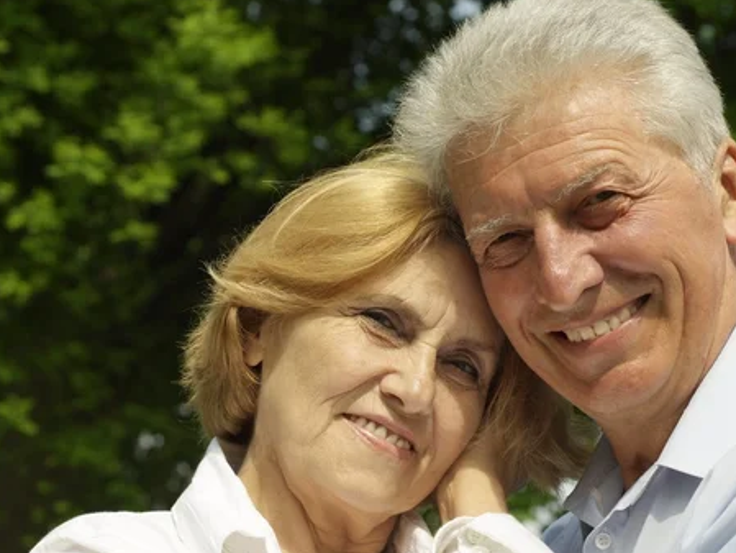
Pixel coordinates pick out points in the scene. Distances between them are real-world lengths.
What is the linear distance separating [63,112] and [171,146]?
676mm

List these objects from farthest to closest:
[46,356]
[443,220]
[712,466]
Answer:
[46,356] > [443,220] > [712,466]

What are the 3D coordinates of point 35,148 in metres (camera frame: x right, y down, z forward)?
(-1.71, -0.66, 7.61)

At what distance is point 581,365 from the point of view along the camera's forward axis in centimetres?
313

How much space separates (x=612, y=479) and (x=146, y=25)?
500cm

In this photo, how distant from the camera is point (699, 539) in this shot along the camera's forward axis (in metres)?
2.74

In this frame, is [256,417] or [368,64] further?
[368,64]

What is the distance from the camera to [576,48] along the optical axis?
119 inches

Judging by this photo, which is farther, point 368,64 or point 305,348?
point 368,64

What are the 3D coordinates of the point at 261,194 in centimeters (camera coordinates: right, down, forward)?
(-59, -45, 819)

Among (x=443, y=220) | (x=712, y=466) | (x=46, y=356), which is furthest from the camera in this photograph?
(x=46, y=356)

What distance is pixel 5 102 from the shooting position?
729 centimetres

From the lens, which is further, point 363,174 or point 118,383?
point 118,383

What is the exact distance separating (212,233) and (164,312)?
0.55 m

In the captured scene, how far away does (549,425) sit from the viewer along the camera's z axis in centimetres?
365

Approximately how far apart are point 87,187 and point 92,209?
214 millimetres

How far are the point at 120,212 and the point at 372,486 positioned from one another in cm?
453

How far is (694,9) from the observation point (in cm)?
764

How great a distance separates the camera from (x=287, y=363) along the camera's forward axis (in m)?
3.37

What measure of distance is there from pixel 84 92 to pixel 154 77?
402mm

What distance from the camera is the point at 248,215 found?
8.54 meters

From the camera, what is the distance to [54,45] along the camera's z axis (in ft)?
24.8

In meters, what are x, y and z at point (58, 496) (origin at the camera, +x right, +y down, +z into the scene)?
(-1.69, 1.20, 8.08)
